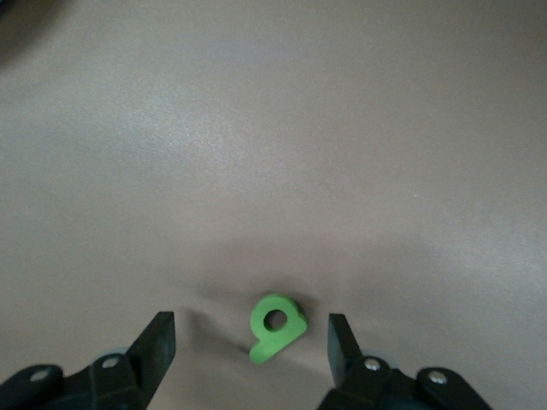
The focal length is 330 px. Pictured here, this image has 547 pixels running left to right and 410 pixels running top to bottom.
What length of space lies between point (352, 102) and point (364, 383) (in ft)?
0.406

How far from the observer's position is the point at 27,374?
0.103m

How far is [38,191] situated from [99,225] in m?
0.038

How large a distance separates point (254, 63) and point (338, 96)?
0.045 meters

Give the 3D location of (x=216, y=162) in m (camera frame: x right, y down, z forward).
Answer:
(-0.030, -0.022, 0.168)

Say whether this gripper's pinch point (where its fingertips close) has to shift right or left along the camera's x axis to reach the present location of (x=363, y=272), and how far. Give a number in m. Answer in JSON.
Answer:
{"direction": "right", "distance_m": 0.054}

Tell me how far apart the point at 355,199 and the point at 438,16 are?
0.099m

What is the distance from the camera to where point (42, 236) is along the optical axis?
0.174 m

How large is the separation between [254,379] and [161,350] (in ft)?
0.182

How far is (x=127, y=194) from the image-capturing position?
171 mm

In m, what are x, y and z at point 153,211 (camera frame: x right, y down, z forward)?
(-0.063, 0.003, 0.170)

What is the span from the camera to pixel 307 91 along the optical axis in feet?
0.542

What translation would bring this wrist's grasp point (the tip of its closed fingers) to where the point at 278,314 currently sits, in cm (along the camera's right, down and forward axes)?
(1.2, -0.6, 0.1)

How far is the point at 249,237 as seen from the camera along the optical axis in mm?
167

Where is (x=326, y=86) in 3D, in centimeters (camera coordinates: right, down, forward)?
(2.5, -6.0, 16.5)

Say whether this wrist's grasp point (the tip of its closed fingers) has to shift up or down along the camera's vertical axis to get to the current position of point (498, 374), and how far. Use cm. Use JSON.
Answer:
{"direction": "down", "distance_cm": 2.2}

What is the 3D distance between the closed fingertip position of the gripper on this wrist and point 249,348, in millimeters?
13

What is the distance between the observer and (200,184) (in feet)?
0.553

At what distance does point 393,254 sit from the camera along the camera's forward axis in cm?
16.2

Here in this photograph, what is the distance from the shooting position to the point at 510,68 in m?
0.159

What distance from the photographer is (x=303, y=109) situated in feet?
0.543

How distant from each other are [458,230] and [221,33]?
0.506 feet
